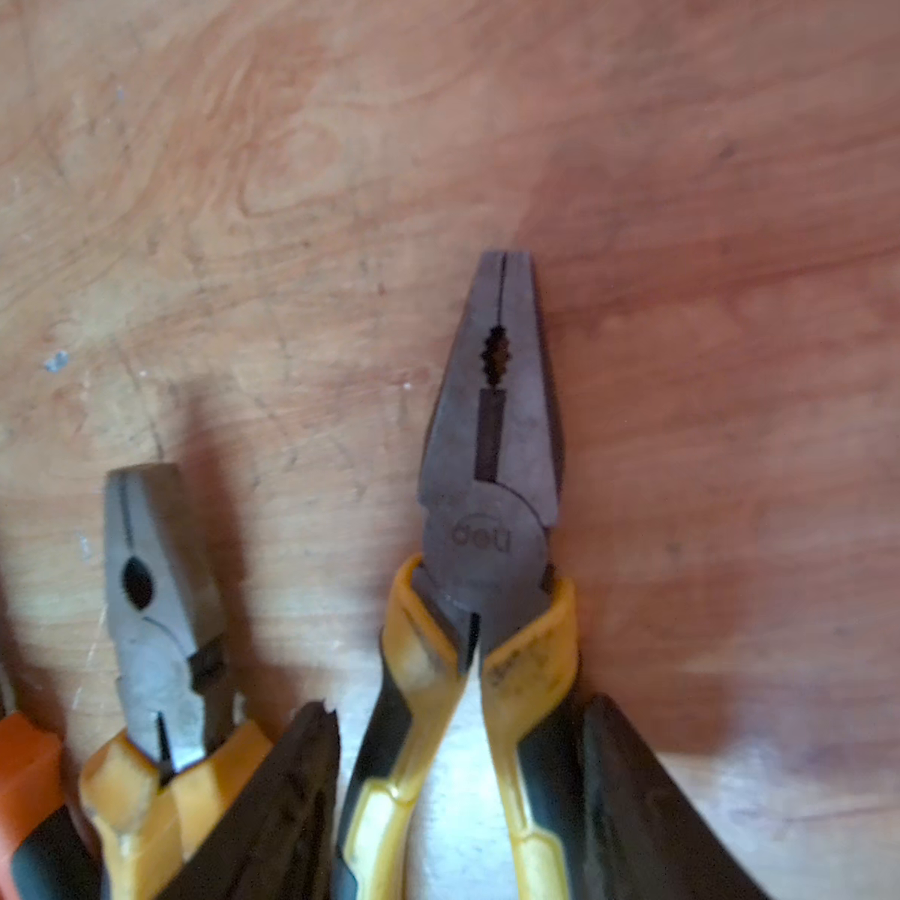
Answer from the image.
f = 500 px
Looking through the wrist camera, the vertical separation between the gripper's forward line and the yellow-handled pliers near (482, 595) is 2.8 cm up.
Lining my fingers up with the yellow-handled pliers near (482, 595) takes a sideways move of 0.4 cm to the right.
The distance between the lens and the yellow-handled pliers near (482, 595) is 8.5 cm.
